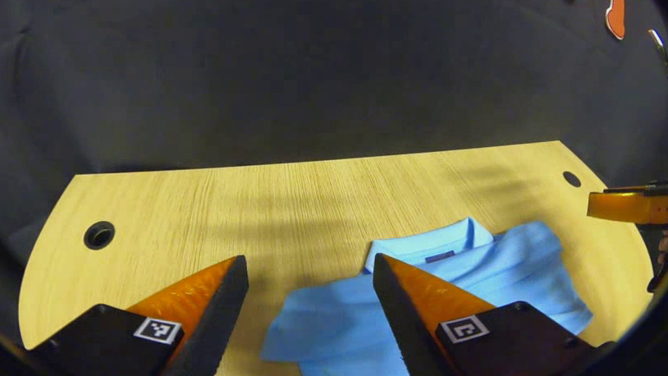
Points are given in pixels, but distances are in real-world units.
Pixel 480,127 and pixel 185,326 sit about 43.7 cm from each other.
Pixel 192,205 and pixel 366,139 sit about 25.1 cm from each other.
Pixel 154,147 and pixel 395,283 sit about 34.5 cm from each other.
